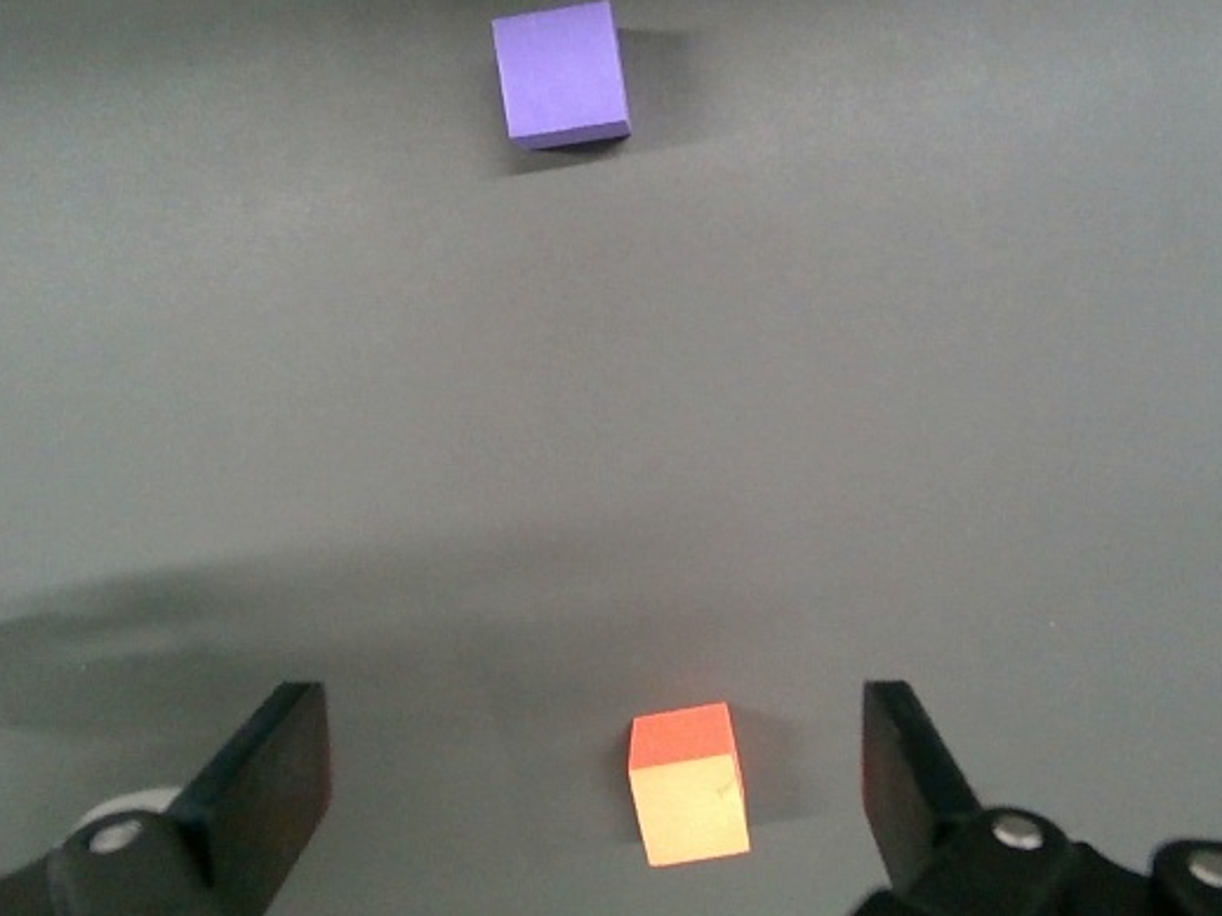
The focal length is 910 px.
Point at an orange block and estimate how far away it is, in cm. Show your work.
Pixel: (683, 778)
Endpoints: (631, 796), (742, 775)
Span in the image = √((742 - 631)² + (796 - 775)²) = 113 px
Real span ≈ 6.5 cm
Distance from the camera = focal length × real span / span in the image = 910 × 6.5 / 113 = 52.3 cm
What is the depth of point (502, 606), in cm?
56.9
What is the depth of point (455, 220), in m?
0.533
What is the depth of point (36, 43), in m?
0.528
